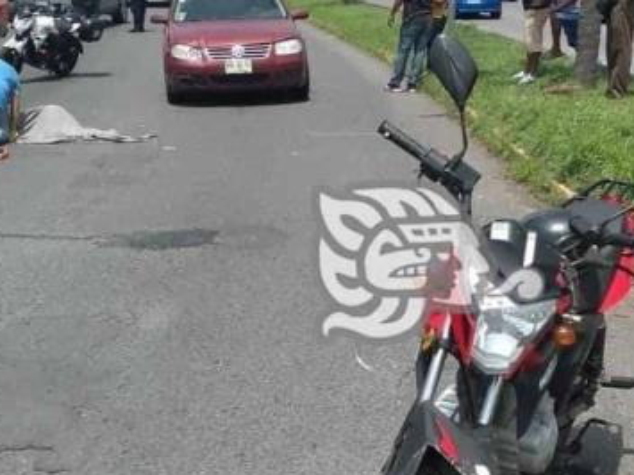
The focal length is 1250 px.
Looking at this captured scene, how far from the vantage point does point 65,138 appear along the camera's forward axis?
12902 millimetres

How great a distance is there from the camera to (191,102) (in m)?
16.2

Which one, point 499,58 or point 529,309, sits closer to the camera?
point 529,309

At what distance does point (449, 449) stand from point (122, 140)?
10.2m

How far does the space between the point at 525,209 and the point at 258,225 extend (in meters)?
2.10

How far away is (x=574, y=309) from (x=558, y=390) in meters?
0.32

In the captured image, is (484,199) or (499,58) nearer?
(484,199)

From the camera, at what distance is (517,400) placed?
3643 mm

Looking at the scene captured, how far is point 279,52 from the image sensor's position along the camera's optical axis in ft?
51.4

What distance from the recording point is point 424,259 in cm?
775

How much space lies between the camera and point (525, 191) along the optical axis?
33.2ft

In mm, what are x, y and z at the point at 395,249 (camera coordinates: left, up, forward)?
(-518, -76, 8229)

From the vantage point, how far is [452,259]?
365 cm

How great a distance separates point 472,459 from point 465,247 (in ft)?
2.31

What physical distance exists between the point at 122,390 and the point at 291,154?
662 cm

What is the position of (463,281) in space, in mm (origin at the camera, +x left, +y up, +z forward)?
(-416, -124, 3538)

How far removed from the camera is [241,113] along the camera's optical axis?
15.3 m

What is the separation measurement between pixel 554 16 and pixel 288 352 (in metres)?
12.4

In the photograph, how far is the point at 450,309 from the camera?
3.54m

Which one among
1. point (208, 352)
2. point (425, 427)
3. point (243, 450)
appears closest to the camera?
point (425, 427)

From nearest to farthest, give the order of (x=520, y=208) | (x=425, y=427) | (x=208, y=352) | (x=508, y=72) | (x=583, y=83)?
(x=425, y=427) → (x=208, y=352) → (x=520, y=208) → (x=583, y=83) → (x=508, y=72)

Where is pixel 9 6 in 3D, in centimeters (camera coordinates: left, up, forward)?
(560, 424, 2364)

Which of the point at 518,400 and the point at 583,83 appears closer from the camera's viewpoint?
the point at 518,400
